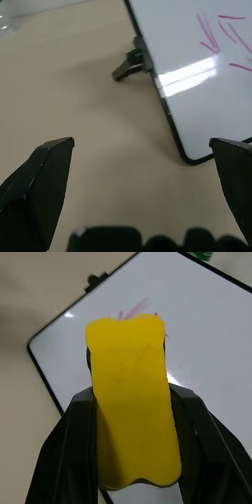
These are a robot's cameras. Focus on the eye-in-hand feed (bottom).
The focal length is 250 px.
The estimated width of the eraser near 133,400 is 0.025 meters.
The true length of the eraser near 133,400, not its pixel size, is 0.059 meters.
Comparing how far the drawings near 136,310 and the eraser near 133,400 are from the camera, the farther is the drawings.
